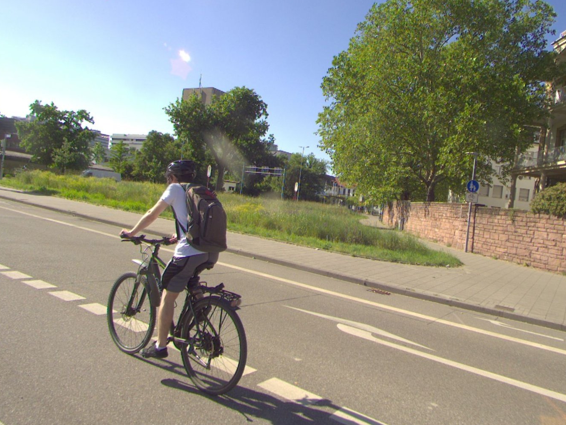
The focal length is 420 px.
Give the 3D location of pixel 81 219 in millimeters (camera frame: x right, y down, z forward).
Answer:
(-7523, 266, 16563)

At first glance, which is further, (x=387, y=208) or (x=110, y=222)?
(x=387, y=208)

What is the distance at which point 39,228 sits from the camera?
12391 mm

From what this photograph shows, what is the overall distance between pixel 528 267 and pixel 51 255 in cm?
1615

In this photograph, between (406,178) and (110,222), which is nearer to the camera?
(110,222)

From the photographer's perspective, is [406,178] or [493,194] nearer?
[406,178]

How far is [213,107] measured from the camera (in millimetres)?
38809

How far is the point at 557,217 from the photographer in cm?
1488

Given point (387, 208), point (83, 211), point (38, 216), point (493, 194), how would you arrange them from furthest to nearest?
point (493, 194)
point (387, 208)
point (83, 211)
point (38, 216)

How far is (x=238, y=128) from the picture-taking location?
39.4 metres

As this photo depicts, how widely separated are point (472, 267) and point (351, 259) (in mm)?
4755

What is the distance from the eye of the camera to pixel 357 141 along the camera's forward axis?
27.8 meters

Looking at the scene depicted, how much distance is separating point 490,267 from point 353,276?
289 inches

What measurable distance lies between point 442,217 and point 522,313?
15.7 m

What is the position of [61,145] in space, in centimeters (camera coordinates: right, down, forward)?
(-3337, -976, 6718)

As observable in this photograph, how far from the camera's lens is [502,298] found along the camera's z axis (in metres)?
9.05

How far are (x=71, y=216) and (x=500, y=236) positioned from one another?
58.5ft

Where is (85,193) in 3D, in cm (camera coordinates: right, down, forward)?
(-1150, -107, 2588)

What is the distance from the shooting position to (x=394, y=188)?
118 ft

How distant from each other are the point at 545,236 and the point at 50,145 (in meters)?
70.4

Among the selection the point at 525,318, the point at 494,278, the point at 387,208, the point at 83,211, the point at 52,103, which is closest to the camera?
the point at 525,318

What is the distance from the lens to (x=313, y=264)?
11.1 metres

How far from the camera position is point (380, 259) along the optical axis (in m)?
12.8
